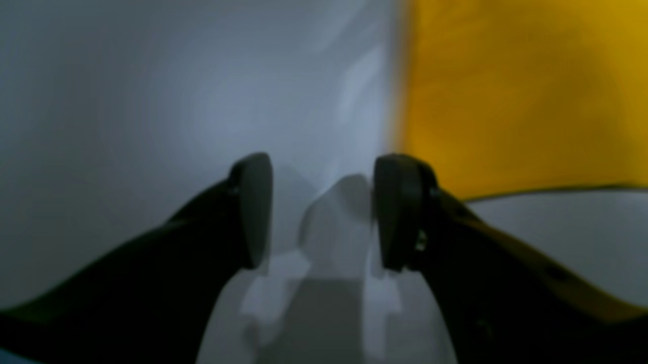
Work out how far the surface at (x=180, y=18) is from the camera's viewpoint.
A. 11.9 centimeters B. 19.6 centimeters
A
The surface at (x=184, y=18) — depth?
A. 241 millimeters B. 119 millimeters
B
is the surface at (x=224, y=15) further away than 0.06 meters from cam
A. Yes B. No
A
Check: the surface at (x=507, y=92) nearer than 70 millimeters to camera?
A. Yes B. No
B
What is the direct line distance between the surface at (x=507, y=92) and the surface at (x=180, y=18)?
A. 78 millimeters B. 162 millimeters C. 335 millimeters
B
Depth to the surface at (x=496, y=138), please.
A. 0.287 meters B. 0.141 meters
B
